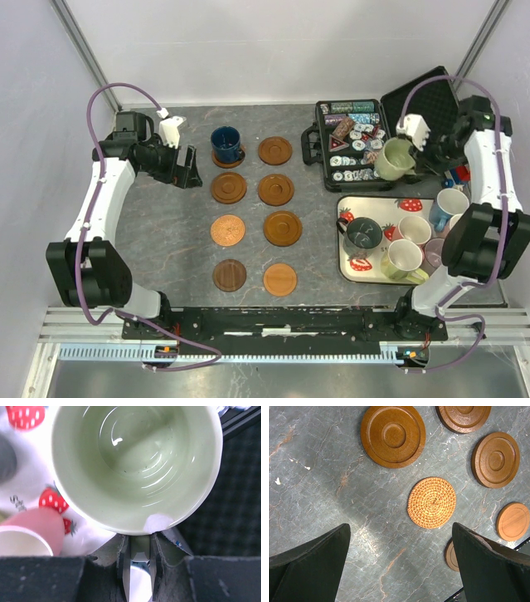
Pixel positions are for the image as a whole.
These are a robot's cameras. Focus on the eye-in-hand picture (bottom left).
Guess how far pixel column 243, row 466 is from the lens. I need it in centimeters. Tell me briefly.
About 22.1 cm from the camera.
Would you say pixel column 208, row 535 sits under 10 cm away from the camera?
no
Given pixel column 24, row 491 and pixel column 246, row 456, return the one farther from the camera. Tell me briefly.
Pixel column 24, row 491.
